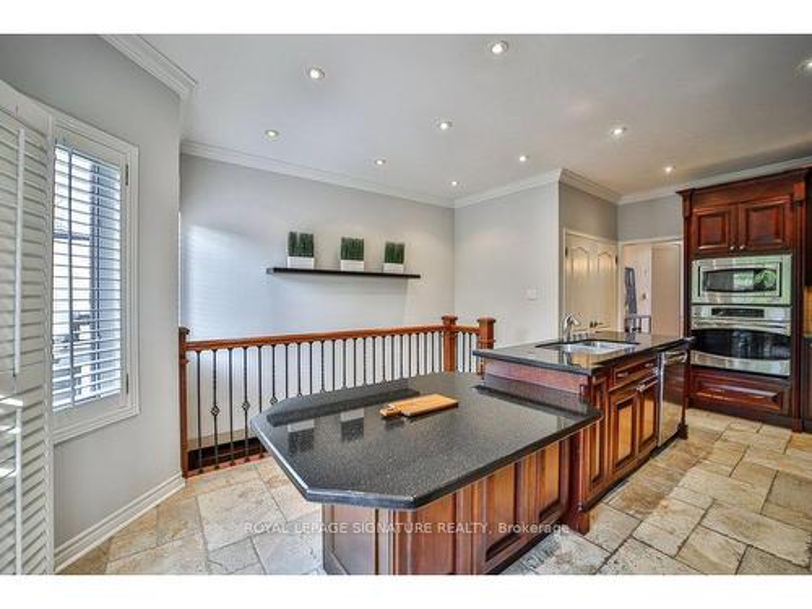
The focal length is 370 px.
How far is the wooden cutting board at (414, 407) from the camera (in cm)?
146.3
